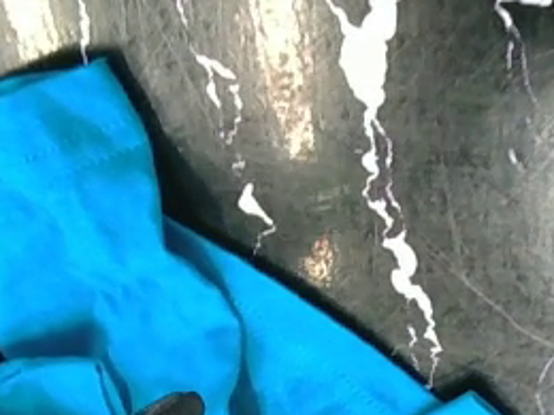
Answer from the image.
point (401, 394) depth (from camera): 232 millimetres
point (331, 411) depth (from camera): 241 millimetres
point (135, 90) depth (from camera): 216 millimetres
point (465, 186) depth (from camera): 197 millimetres
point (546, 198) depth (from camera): 191 millimetres
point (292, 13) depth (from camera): 192 millimetres
